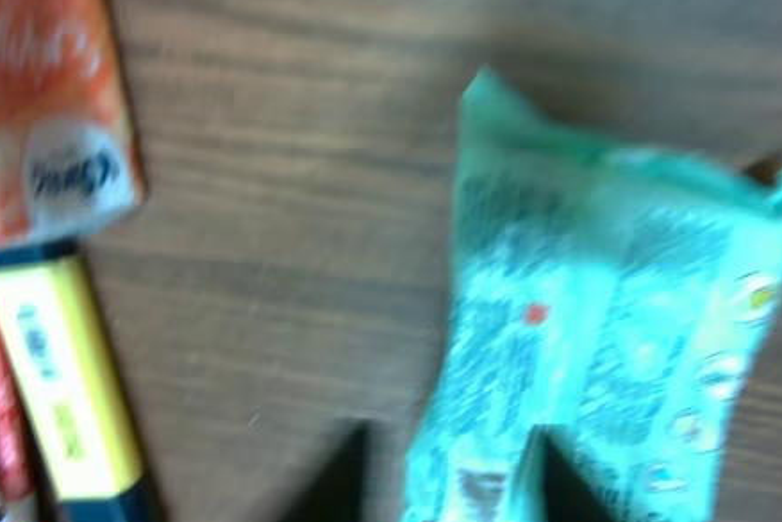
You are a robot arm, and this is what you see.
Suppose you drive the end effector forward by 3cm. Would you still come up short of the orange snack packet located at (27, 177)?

yes

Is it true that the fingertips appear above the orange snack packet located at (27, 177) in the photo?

no

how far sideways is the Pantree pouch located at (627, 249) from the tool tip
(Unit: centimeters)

right 4cm

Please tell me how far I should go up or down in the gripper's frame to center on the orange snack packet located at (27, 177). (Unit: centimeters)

up 3cm

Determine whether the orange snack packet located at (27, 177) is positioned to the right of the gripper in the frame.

no

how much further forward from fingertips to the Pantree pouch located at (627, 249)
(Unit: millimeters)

roughly 38mm

